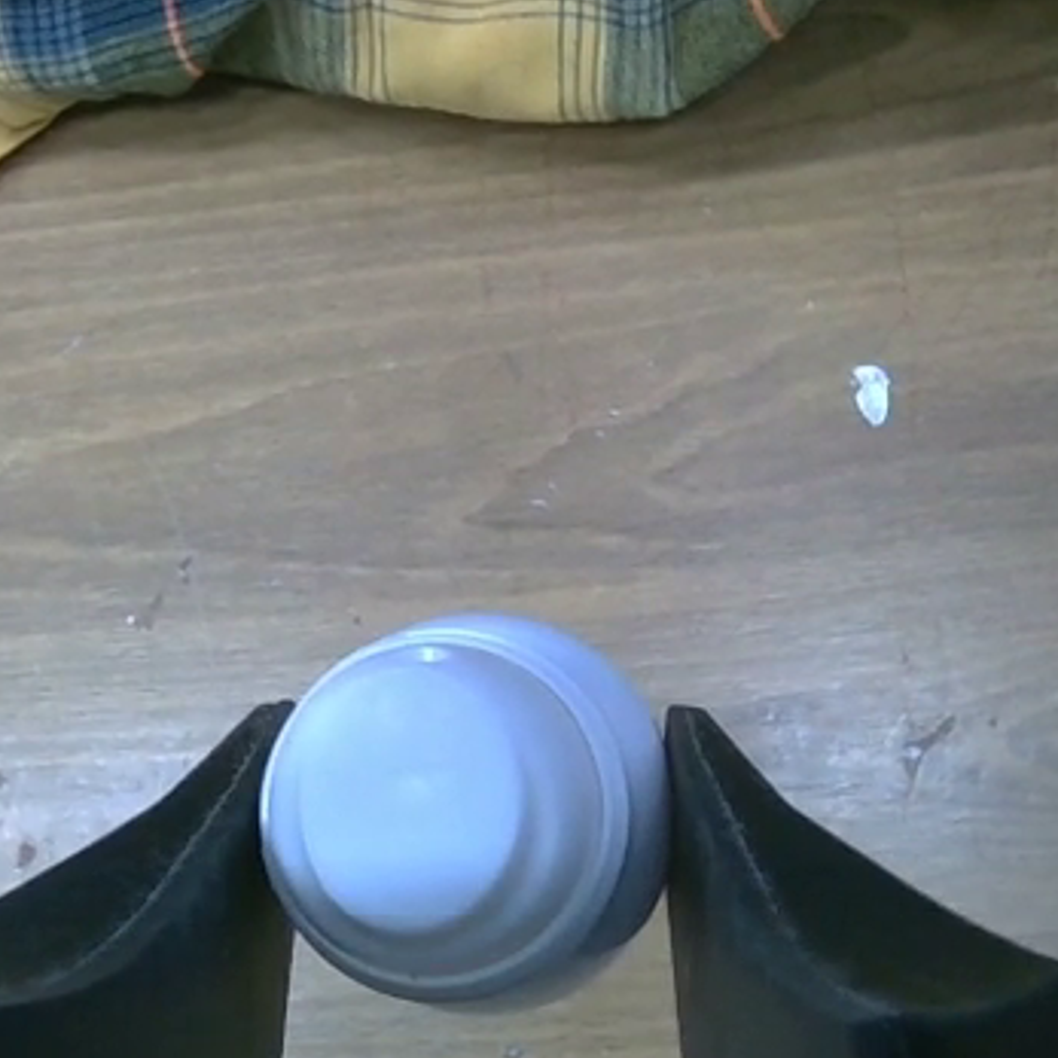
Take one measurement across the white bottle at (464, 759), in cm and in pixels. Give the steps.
True size ≈ 3.8 cm
Edges: (464, 617), (464, 1001)
Apparent size = 1001 - 617 = 384 px
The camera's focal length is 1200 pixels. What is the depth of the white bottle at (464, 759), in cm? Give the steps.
Depth = focal length * true size / apparent size = 1200 * 3.8 / 384 = 11.9 cm
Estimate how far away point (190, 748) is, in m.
0.26
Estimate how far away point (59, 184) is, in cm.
28.8
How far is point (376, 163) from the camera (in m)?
0.28
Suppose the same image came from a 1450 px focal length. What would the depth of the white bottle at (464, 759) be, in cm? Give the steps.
Depth = focal length * true size / apparent size = 1450 * 3.8 / 384 = 14.3 cm
